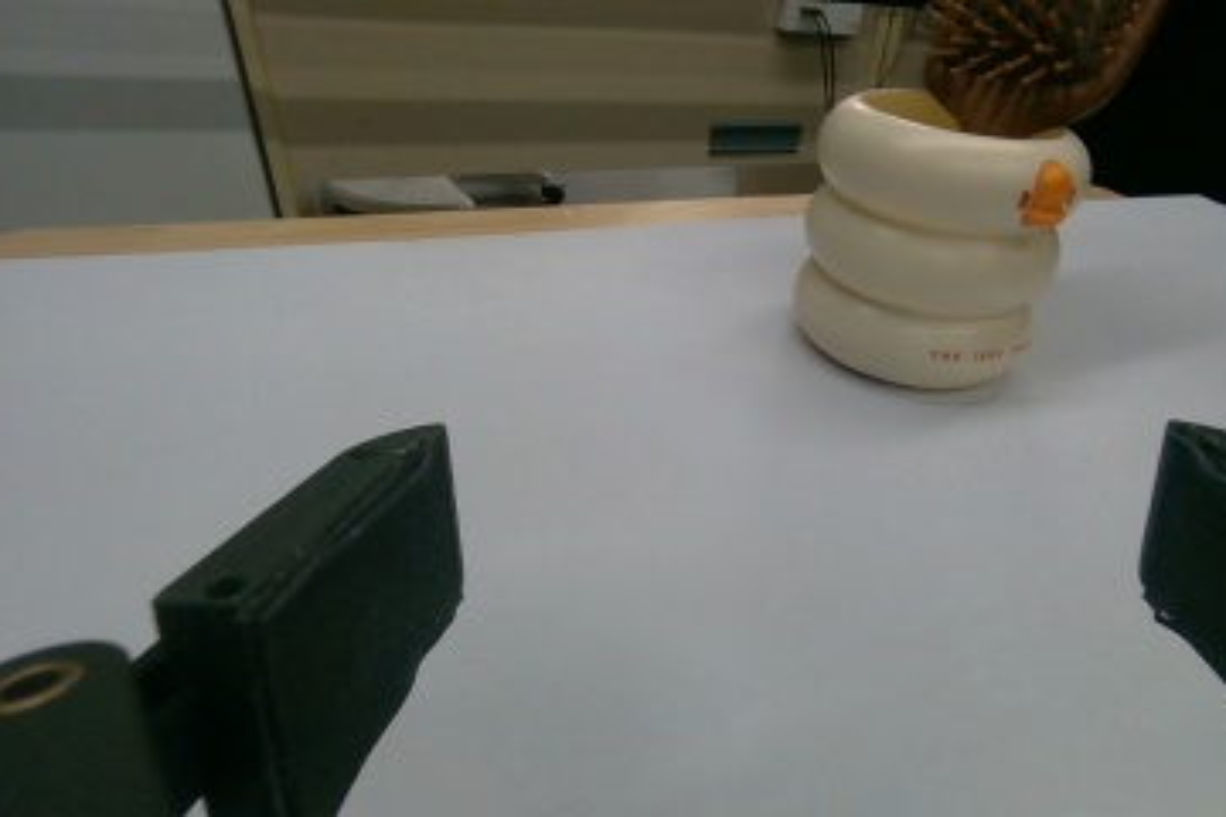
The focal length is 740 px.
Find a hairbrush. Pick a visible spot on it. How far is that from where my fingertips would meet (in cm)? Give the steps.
Where the fingertips would meet: pixel (782, 457), depth ≈ 11.4 cm
Hairbrush: pixel (1033, 59), depth ≈ 26.8 cm
Ahead = object depth − fingertip depth = 26.8 − 11.4 = 15.4 cm
Right of the fingertips ≈ 10.5 cm
Down from the fingertips ≈ -13.5 cm
Straight-line distance = √(ahead² + right² + down²) = √(15.4² + 10.5² + (-13.5)²) = 23.0 cm
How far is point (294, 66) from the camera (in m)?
1.165
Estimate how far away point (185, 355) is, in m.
0.274
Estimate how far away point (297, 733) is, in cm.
6.1
